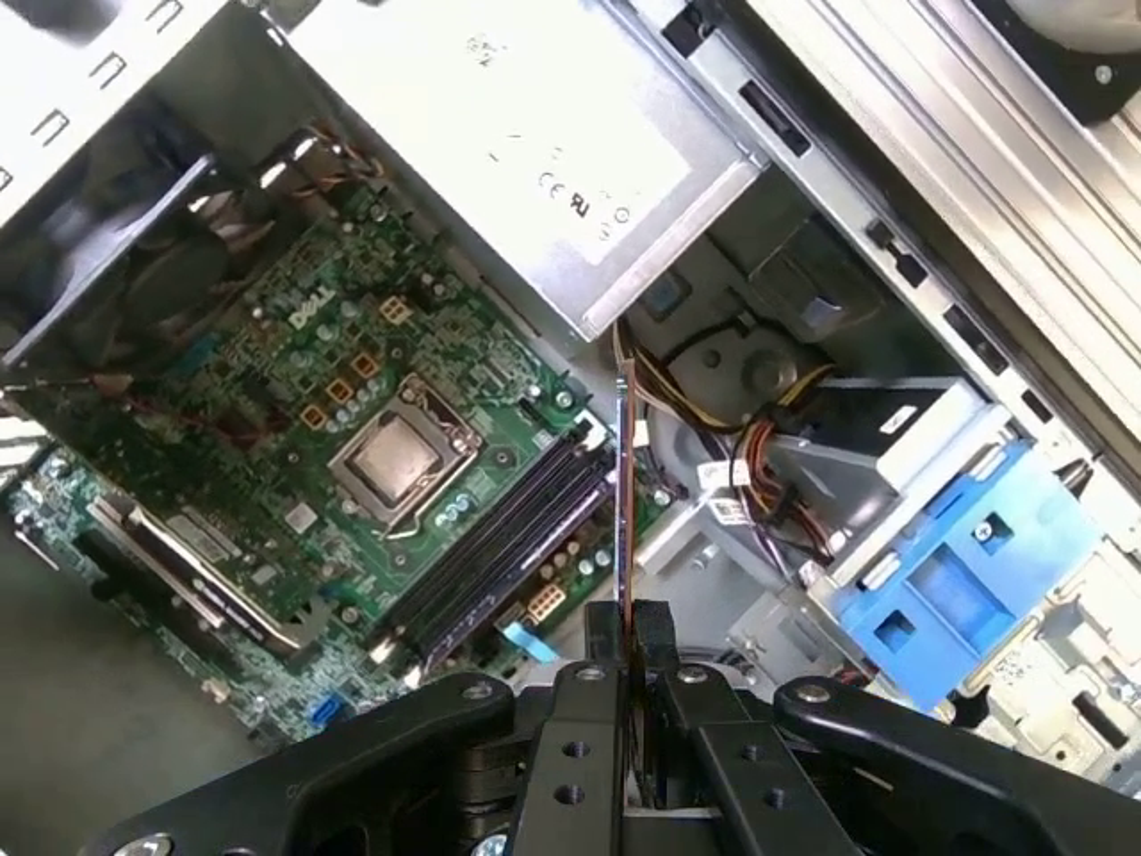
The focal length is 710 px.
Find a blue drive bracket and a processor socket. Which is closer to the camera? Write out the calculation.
Blue drive bracket: at (1004, 534), depth ≈ 22.2 cm
Processor socket: at (418, 444), depth ≈ 35.6 cm
Comparison: 22.2 < 35.6
Answer: blue drive bracket
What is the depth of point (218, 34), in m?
0.201
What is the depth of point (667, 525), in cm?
37.7
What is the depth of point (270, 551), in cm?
33.2
